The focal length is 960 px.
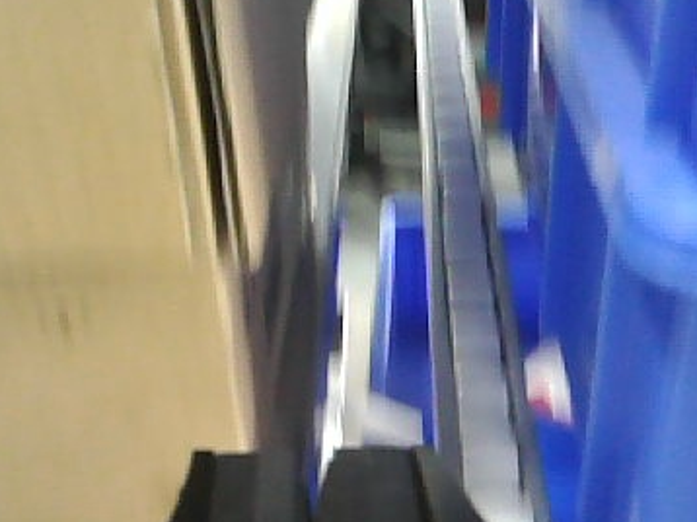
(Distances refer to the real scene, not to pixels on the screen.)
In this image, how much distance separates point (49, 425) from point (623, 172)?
18.2 cm

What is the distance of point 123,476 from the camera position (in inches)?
11.96

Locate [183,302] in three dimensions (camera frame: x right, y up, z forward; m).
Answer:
(-0.046, -0.012, 0.263)

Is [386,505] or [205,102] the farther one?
[205,102]

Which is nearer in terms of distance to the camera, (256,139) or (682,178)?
(682,178)

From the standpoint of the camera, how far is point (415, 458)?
10.3 centimetres

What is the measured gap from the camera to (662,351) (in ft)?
0.864

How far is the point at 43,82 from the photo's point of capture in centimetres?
21.7

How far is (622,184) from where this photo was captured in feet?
0.765

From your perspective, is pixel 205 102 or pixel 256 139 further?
pixel 256 139

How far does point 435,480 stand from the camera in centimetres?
9.9

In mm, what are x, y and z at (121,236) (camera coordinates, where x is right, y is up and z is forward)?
(-58, 6, 241)

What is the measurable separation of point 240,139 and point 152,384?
0.084 m

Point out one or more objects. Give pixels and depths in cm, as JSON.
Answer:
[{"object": "tall blue bin", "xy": [692, 205], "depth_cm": 22.2}]

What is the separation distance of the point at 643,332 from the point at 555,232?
0.414ft

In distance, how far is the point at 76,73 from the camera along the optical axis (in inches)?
8.49

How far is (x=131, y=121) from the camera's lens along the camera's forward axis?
223 mm

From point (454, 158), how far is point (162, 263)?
1.302 feet
